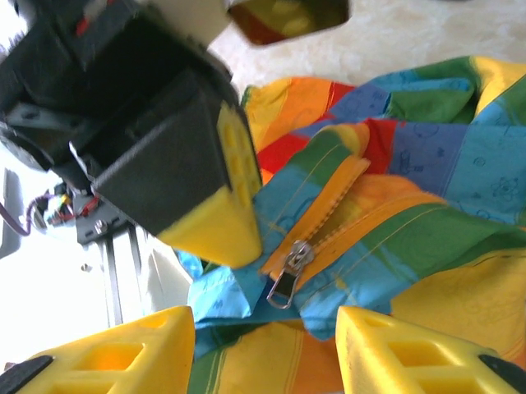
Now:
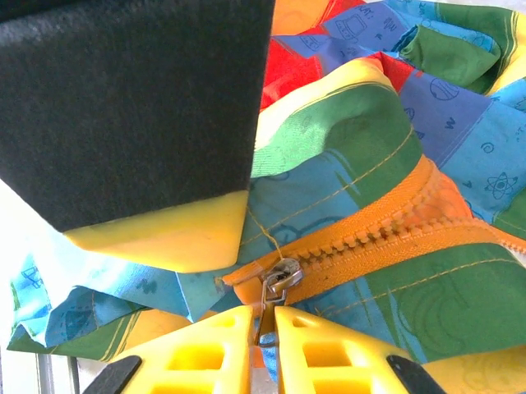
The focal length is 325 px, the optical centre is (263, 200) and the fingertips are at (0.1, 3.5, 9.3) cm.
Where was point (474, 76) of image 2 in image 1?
[454, 112]
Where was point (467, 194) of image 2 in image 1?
[480, 204]
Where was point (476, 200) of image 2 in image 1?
[491, 207]
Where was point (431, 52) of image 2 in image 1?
[409, 105]
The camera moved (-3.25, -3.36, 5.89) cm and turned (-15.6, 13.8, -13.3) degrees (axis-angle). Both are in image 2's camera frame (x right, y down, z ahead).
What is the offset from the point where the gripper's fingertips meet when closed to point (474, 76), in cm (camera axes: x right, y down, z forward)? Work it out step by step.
In image 1: (454, 112)
Lens distortion: small
Corrected for the turn = (454, 112) rotated by (15.6, -13.8, 13.3) degrees = (397, 63)
Parallax in x = 397 - 474 = -77 px
Pixels from centre = 397 - 263 = 134 px
Depth = (focal length × move right - pixels from centre × move ahead) / parallax = (325 × (-3.25) - 134 × 5.89) / (-77) = (-1056.25 - 789.26) / (-77) = -1845.51 / (-77) = 24.0 cm
Right of the camera ≈ 15.9 cm
Down from the camera ≈ -9.3 cm
Offset = (right, down, depth) - fingertips = (15.9, -9.3, 24.0) - (0.1, 3.5, 9.3) = (15.8, -12.8, 14.7) cm
Is that point where the fingertips would close? no
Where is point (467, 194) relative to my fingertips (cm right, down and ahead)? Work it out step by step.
In image 1: (480, 204)
Lens distortion: small
Corrected for the turn = (480, 204) rotated by (15.6, -13.8, 13.3) degrees = (387, 156)
Parallax in x = 387 - 467 = -80 px
Pixels from centre = 387 - 263 = 124 px
Depth = (focal length × move right - pixels from centre × move ahead) / parallax = (325 × (-3.25) - 124 × 5.89) / (-80) = (-1056.25 - 730.36) / (-80) = -1786.61 / (-80) = 22.3 cm
Right of the camera ≈ 14.2 cm
Down from the camera ≈ -0.4 cm
Offset = (right, down, depth) - fingertips = (14.2, -0.4, 22.3) - (0.1, 3.5, 9.3) = (14.1, -3.9, 13.0) cm
Is that point where the fingertips would close? no
